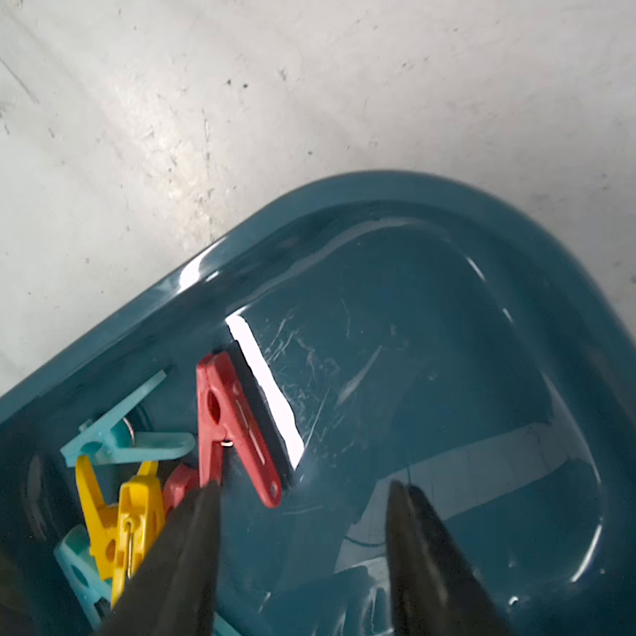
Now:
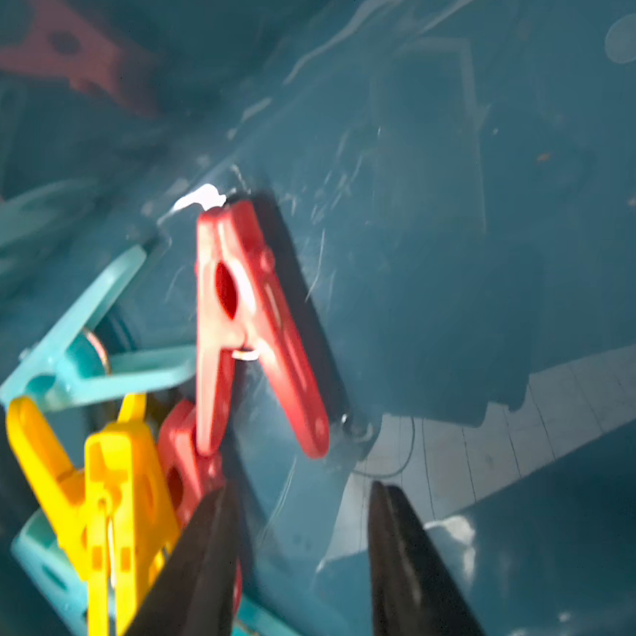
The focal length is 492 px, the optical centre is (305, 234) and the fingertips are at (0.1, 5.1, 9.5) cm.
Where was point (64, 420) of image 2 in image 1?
[102, 473]
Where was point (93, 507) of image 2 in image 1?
[120, 527]
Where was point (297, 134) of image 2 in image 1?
[255, 318]
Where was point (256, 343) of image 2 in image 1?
[231, 437]
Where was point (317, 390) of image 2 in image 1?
[272, 464]
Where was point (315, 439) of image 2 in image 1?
[270, 495]
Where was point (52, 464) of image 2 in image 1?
[95, 498]
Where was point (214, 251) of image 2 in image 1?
[206, 384]
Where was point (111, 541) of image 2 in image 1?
[129, 548]
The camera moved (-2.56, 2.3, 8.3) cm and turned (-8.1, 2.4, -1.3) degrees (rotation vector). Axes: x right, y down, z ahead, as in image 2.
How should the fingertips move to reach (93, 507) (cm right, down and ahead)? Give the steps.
In image 1: (120, 527)
Lens distortion: small, but non-square pixels can throw off triangulation
Depth by eye: about 10.8 cm
Right of the camera: about -4.7 cm
Down from the camera: about 5.6 cm
Offset = (right, down, depth) - fingertips = (-4.7, 5.6, 10.8) - (0.1, 5.1, 9.5) = (-4.8, 0.5, 1.3) cm
Between the fingers? maybe
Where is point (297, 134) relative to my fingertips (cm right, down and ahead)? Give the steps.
In image 1: (255, 318)
Lens distortion: small, but non-square pixels can throw off triangulation
Depth by eye: about 10.4 cm
Right of the camera = (x - centre x) * depth / focal length = (297 - 305) * 10.4 / 492 = -0.2 cm
Down from the camera = (y - centre y) * depth / focal length = (134 - 234) * 10.4 / 492 = -2.1 cm
Offset = (right, down, depth) - fingertips = (-0.2, -2.1, 10.4) - (0.1, 5.1, 9.5) = (-0.3, -7.2, 0.9) cm
Between the fingers? no
